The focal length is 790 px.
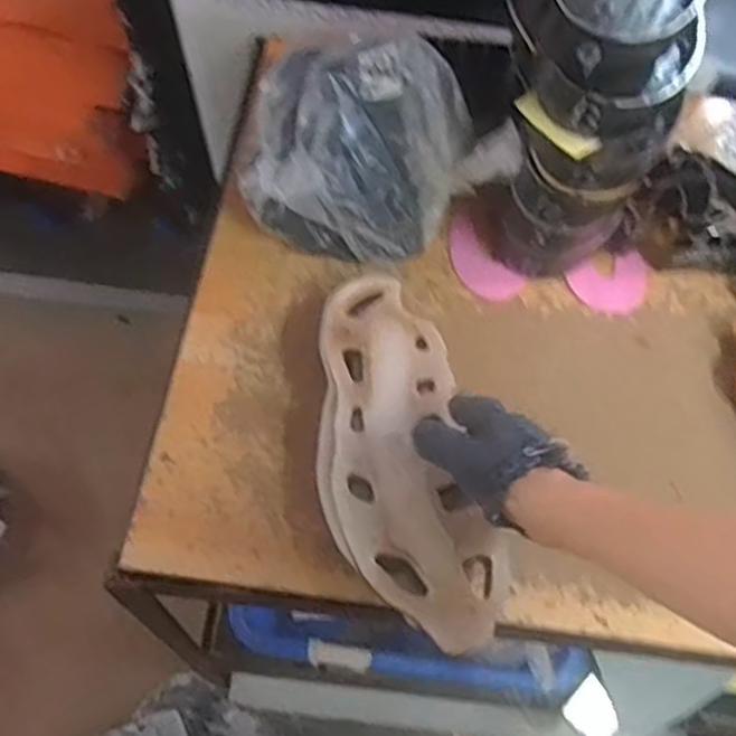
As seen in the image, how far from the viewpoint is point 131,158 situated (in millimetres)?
1316

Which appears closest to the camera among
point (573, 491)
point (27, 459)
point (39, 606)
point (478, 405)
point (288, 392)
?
point (573, 491)

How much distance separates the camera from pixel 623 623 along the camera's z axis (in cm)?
58.8

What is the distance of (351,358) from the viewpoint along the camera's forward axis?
0.64 metres

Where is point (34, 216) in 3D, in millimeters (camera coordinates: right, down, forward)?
(-628, -285, 1484)

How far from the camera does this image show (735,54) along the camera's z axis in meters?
1.29

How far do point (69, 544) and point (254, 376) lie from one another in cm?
80.4

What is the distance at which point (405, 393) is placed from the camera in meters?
0.62

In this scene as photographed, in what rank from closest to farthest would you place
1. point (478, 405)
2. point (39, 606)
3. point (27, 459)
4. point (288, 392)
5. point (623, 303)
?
1. point (478, 405)
2. point (288, 392)
3. point (623, 303)
4. point (39, 606)
5. point (27, 459)

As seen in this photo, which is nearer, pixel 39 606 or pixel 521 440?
pixel 521 440

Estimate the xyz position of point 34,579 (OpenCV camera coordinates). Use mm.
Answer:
(-535, 340, 1263)

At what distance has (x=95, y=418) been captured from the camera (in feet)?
4.75

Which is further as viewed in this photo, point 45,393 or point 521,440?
point 45,393

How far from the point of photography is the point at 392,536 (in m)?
0.57

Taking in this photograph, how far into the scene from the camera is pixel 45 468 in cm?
142.4

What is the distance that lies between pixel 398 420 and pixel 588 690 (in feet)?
1.93

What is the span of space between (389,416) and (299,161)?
25.4 cm

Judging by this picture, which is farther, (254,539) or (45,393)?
(45,393)

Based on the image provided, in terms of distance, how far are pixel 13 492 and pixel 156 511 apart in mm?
816

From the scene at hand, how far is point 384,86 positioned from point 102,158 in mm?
836

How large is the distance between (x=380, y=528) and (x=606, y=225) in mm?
373

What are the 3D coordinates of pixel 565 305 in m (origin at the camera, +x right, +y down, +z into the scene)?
(0.183, -0.057, 0.730)

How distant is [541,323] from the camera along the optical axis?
0.72m
